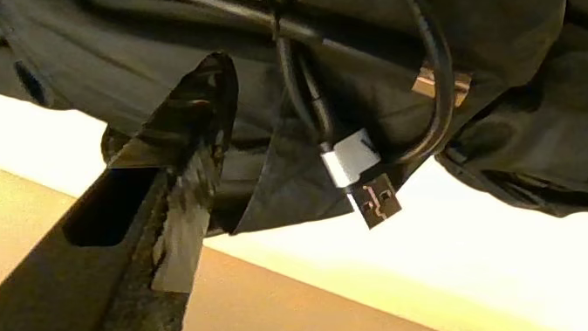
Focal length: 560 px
Is point [565, 313] at a shallower depth than point [571, 93]? Answer yes or no.
no

How far away does point [460, 196] sit from the point where this was shot?
238 mm

Quick one: depth of point [494, 254]?
249 mm

camera distance: point [371, 45] less than point [372, 244]? Answer yes or no.
yes

What's the depth to point [536, 295]?
255 mm

